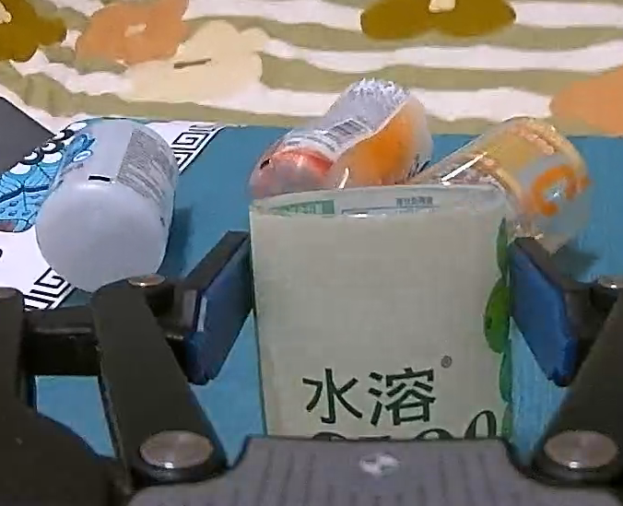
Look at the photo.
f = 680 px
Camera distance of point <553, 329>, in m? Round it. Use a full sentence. Judging by eye, point <553, 329> is 0.10 m from the camera.
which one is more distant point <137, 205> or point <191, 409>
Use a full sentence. Of point <137, 205> and point <191, 409>, the one farther from the camera is point <137, 205>.
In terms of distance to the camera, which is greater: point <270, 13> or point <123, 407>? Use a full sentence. Of point <270, 13> and point <123, 407>, the one sitting further away is point <270, 13>.
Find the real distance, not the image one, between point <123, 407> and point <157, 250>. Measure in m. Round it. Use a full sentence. Going straight from point <123, 407> to point <157, 250> covers 0.23 m.
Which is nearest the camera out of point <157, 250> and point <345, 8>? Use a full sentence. In the depth comparison of point <157, 250> and point <345, 8>, the closer one is point <157, 250>.
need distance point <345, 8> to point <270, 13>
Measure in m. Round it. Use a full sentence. Between point <345, 8> and point <270, 13>, the distance is 0.13 m.
